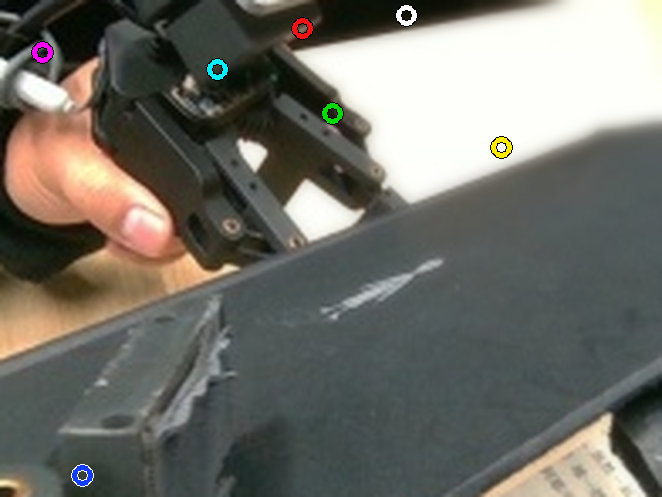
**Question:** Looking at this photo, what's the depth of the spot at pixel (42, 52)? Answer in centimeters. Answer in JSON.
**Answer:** {"estimate_cm": 26.5}

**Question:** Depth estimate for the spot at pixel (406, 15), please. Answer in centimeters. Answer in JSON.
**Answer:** {"estimate_cm": 126.1}

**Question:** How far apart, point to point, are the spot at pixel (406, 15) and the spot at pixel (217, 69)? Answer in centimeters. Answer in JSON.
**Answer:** {"estimate_cm": 110.0}

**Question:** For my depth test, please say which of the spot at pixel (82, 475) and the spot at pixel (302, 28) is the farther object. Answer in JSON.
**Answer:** {"estimate": "spot at pixel (302, 28)"}

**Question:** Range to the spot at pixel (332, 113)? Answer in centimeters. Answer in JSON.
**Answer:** {"estimate_cm": 29.9}

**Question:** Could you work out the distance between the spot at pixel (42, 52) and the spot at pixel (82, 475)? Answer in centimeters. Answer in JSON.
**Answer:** {"estimate_cm": 23.1}

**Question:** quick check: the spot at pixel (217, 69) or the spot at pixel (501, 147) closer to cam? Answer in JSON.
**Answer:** {"estimate": "spot at pixel (217, 69)"}

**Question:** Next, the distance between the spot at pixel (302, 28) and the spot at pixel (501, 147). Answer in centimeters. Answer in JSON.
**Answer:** {"estimate_cm": 25.1}

